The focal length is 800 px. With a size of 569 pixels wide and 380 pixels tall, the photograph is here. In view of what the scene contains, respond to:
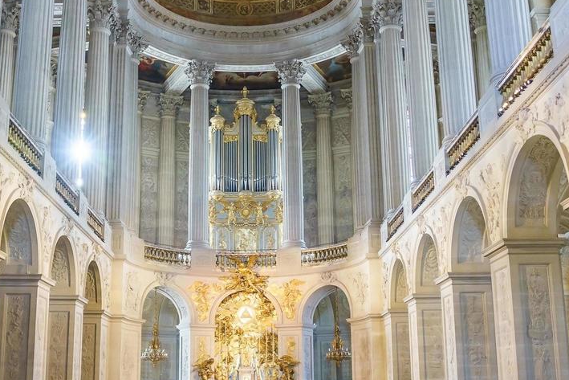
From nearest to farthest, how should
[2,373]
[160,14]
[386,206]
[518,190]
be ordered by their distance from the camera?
[518,190] → [2,373] → [386,206] → [160,14]

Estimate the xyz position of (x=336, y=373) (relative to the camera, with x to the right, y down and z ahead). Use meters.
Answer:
(1.96, 6.99, 30.49)

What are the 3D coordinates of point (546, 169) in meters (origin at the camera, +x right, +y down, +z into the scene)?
(3.84, -0.31, 12.02)

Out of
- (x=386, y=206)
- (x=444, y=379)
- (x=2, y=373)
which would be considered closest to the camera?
(x=2, y=373)

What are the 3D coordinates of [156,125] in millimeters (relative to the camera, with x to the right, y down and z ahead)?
(-5271, -2626, 32363)

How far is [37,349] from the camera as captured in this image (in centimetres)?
1486

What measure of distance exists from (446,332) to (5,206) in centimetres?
874

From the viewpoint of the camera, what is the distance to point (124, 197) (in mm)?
24459

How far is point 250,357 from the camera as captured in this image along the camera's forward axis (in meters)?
27.0

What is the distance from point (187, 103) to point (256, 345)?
439 inches

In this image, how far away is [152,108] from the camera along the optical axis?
32.4 metres

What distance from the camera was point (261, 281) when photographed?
26.3 m

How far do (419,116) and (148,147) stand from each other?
49.2 feet

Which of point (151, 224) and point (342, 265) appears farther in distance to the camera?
point (151, 224)

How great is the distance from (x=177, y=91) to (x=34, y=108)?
1658 cm

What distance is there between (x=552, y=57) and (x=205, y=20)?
66.2 ft

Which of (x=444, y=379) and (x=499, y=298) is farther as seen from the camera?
(x=444, y=379)

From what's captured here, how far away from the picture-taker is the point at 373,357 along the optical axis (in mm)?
22804

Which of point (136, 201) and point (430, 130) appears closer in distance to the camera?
point (430, 130)

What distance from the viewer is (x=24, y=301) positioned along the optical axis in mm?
14833

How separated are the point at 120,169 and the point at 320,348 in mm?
11615

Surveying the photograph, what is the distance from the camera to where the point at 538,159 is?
11883 millimetres

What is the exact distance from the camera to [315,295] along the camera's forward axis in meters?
26.5
